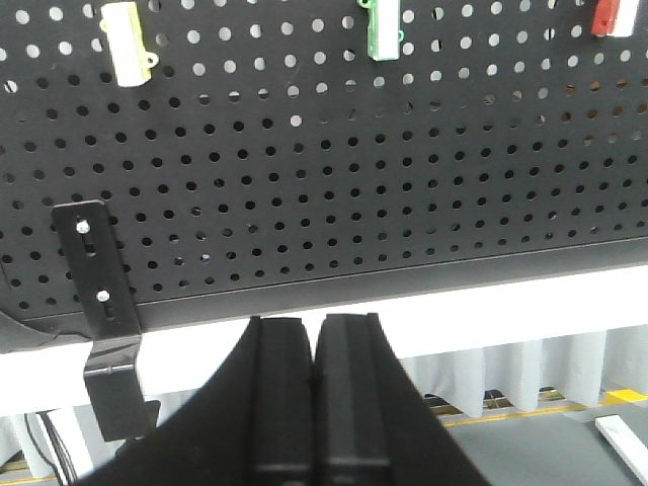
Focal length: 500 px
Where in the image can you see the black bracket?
<102, 305>
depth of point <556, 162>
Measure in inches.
approximately 12.0 inches
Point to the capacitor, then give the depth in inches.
not visible
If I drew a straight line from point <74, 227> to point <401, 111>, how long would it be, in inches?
approximately 7.6 inches
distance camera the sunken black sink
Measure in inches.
not found
